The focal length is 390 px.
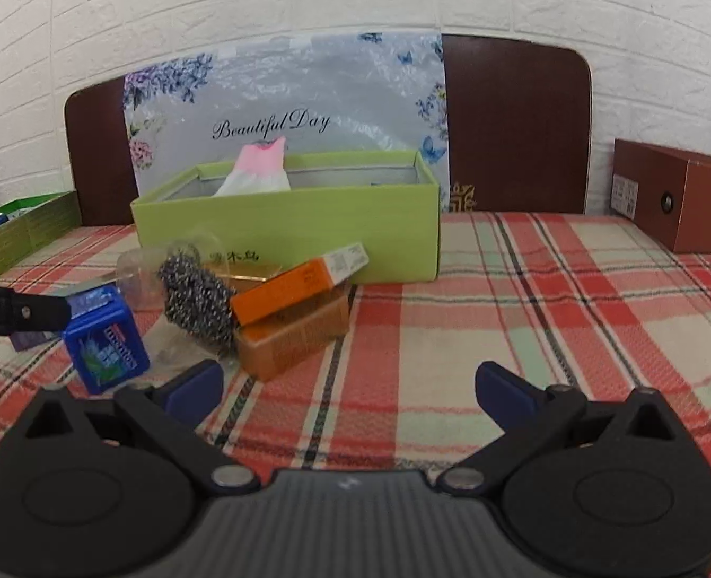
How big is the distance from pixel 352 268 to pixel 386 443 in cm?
12.3

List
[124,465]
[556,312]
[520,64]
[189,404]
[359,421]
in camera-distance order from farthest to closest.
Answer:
1. [520,64]
2. [556,312]
3. [359,421]
4. [189,404]
5. [124,465]

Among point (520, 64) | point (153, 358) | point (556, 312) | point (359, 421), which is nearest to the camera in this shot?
point (359, 421)

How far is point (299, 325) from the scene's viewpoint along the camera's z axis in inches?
9.54

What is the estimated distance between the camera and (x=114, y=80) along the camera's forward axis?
0.47m

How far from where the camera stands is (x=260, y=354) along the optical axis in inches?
8.91

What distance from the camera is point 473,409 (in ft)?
0.67

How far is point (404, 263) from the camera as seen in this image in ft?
1.07

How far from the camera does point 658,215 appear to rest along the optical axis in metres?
0.36

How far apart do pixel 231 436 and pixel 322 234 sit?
0.18m

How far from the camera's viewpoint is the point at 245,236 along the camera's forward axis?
32.0cm

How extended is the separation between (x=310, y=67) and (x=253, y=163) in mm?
160

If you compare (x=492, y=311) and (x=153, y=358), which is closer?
(x=153, y=358)

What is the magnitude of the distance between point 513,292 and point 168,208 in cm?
30.3

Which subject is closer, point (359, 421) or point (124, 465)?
point (124, 465)

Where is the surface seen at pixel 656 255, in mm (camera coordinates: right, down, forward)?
(335, -32, 343)

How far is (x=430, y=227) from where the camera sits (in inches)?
12.19

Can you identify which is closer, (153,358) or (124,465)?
(124,465)

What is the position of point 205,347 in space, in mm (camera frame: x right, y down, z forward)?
(-96, 39, 240)

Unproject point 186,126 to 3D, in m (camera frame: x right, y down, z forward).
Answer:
(-0.243, -0.231, 0.494)

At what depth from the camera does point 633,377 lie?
0.681 feet

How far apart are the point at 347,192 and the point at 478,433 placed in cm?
19.8

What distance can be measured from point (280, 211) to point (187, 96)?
12.62 inches
